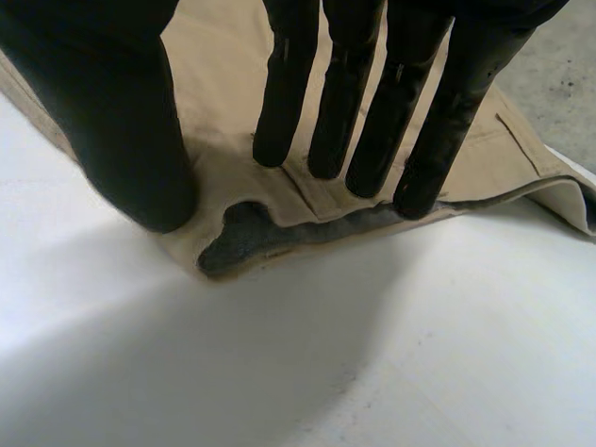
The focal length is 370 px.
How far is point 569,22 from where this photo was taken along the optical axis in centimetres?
47.1

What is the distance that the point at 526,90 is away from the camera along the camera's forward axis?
519 mm

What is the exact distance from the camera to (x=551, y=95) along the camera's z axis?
0.504 metres

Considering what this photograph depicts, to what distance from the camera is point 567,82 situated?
489 mm

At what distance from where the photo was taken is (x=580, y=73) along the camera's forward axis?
478 millimetres

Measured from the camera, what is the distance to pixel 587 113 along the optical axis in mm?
486

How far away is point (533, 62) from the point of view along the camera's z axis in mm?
505
